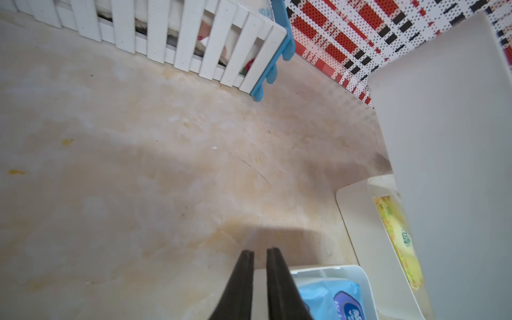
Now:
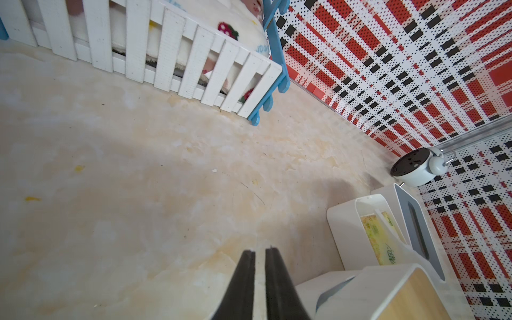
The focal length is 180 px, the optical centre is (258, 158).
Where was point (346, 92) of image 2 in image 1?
[358, 68]
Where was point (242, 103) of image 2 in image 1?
[244, 76]
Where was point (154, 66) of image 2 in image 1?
[145, 34]
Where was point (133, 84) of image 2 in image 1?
[125, 55]
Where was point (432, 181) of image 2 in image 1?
hidden
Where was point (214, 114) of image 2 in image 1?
[214, 88]
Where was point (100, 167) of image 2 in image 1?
[90, 141]
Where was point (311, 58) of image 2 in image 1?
[320, 30]
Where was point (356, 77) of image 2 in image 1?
[369, 50]
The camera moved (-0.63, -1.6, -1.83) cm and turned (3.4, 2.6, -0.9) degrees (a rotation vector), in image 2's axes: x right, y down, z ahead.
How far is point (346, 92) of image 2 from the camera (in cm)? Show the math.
Same point in image 1: (358, 68)
Lens distortion: small, but non-square pixels can throw off triangulation
Depth by eye ≈ 58.0 cm
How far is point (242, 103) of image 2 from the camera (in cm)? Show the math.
Same point in image 1: (244, 76)
Lens distortion: small, but non-square pixels can throw off triangulation
Depth by eye ≈ 29.5 cm
